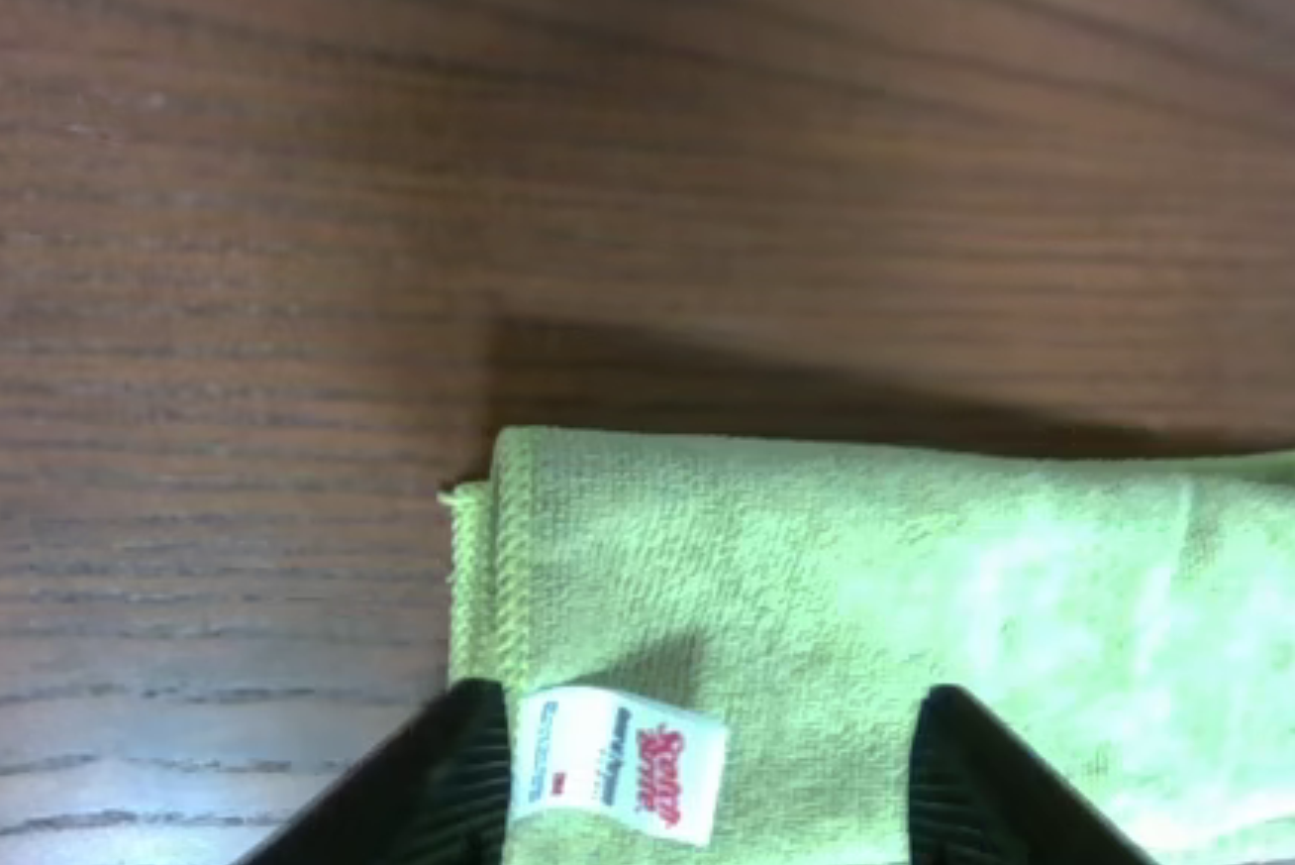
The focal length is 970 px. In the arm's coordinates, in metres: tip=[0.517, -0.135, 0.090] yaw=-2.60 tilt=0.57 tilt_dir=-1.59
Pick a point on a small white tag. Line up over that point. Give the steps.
Small white tag: pixel (619, 756)
Going straight down, the gripper lands at: (565, 605)
Error right in the image ~ 0.009 m
Error up in the image ~ -0.025 m
Image right, in the arm's axes = (cos(yaw), sin(yaw)) = (cos(-2.60), sin(-2.60)) = (-0.857, -0.516)
Image up, in the arm's axes = (-sin(yaw), cos(yaw)) = (0.516, -0.857)
Move = error right * image right + error up * image up = 0.009 * (-0.857, -0.516) + (-0.025) * (0.516, -0.857) = (-0.021, 0.017) m
Goal = tip + move = (0.517, -0.135) + (-0.021, 0.017) = (0.496, -0.118) m
Distance to move = sqrt((-0.021)**2 + 0.017**2) = 0.027 m
Lined up already (within 0.02 m)? 0.027 >= 0.02, so no
